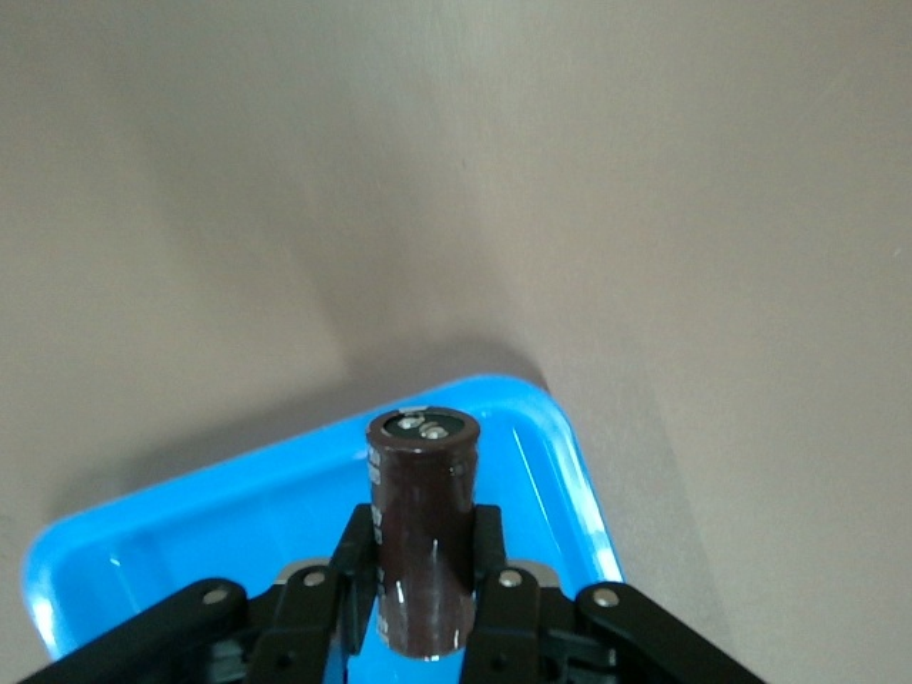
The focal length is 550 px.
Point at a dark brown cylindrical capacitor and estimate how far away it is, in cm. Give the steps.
Position in the image: (422, 448)
Opposite edges: (423, 408), (423, 657)
Apparent size = 657 - 408 = 249 px
Physical size ≈ 6.5 cm
Depth = focal length × physical size / apparent size = 550 × 6.5 / 249 = 14.4 cm
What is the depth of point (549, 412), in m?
0.225
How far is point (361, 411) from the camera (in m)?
0.264
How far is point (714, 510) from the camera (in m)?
0.263
